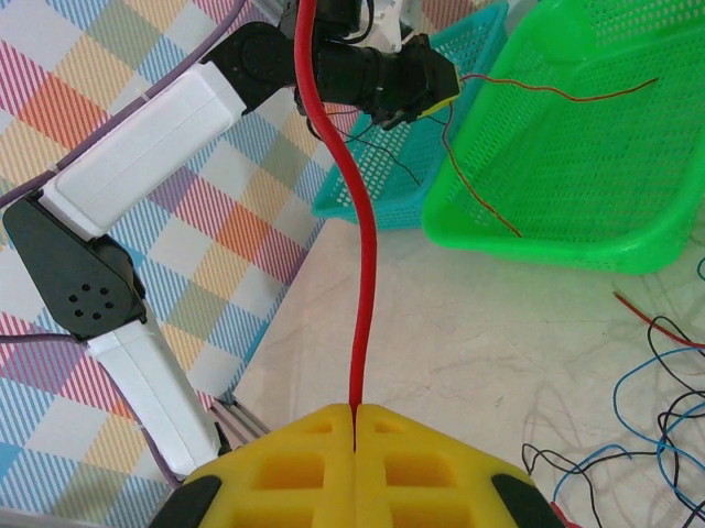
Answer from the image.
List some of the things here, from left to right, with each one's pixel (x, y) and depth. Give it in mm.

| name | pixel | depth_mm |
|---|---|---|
| blue plastic basket | [474, 43] | 667 |
| green plastic basket | [616, 184] | 439 |
| black wire | [662, 419] | 316 |

